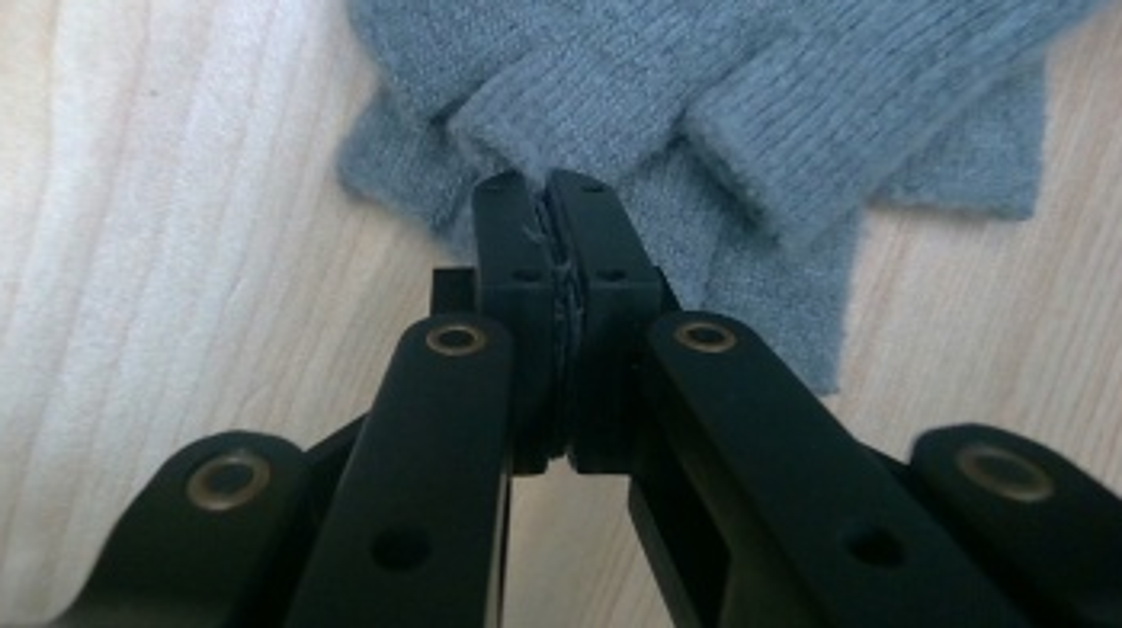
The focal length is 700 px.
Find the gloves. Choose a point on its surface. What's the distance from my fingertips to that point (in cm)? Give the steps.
Where the fingertips would meet: pixel (521, 213), depth ≈ 10.8 cm
Gloves: pixel (706, 4), depth ≈ 12.0 cm
Ahead = object depth − fingertip depth = 12.0 − 10.8 = 1.2 cm
Right of the fingertips ≈ 3.2 cm
Down from the fingertips ≈ -3.7 cm
Total distance = √(ahead² + right² + down²) = √(1.2² + 3.2² + (-3.7)²) = 5.0 cm
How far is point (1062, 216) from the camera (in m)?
0.127
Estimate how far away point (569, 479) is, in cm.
12.3
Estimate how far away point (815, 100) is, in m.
0.112
